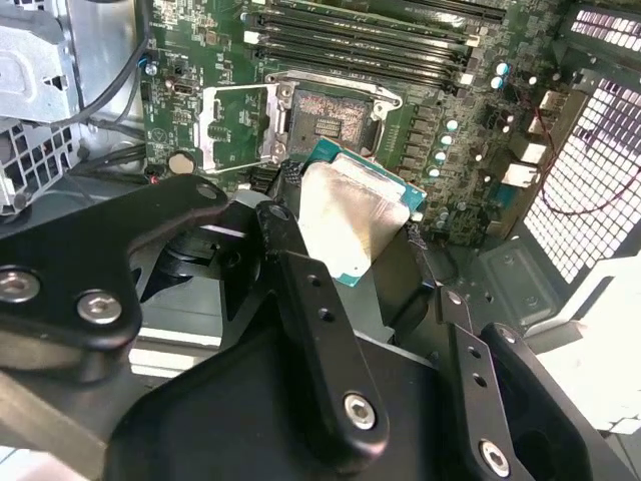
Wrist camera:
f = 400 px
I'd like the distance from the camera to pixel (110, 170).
353 millimeters

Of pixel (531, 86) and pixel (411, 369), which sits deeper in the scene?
Pixel (531, 86)

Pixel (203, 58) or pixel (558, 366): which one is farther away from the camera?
Pixel (203, 58)

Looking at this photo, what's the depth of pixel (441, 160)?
322 millimeters

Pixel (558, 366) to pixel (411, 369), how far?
211 millimeters

